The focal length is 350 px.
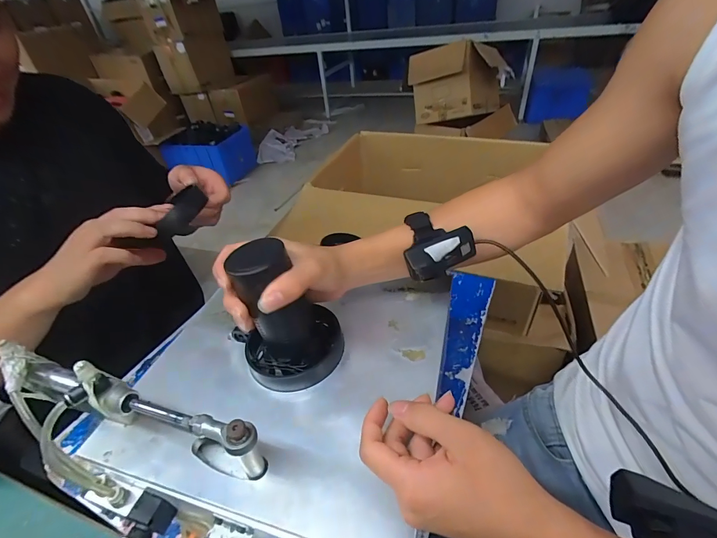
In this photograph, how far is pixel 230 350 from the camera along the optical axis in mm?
385

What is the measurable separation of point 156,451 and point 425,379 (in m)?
0.25

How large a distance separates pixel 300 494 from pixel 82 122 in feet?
2.34

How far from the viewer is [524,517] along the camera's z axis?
19.8 cm

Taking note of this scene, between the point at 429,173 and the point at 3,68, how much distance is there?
105.8 centimetres

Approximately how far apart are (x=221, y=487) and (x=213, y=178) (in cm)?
41.4

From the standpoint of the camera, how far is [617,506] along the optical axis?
244 millimetres

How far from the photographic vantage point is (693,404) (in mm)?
260

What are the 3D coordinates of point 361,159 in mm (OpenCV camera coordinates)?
(9, -369, 1168)

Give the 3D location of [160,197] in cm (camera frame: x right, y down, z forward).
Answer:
(-43.5, -15.6, 76.3)

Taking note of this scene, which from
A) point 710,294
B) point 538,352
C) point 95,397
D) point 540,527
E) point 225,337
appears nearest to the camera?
point 540,527

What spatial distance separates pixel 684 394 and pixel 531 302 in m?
0.74

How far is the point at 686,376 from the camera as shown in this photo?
0.27m

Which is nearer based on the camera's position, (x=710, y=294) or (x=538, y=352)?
(x=710, y=294)

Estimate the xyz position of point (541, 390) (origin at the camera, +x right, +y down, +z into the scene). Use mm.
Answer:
(238, 158, 450)

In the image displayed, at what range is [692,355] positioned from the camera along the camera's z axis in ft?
0.87

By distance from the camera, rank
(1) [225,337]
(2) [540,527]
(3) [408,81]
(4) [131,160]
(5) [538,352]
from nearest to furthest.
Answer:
(2) [540,527] < (1) [225,337] < (4) [131,160] < (5) [538,352] < (3) [408,81]

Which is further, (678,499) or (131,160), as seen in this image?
(131,160)

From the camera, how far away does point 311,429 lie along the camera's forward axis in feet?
1.00

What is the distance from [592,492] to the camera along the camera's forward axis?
1.111 feet

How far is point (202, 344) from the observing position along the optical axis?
0.39 meters

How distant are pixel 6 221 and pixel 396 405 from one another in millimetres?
592

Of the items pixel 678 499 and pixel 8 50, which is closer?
pixel 678 499
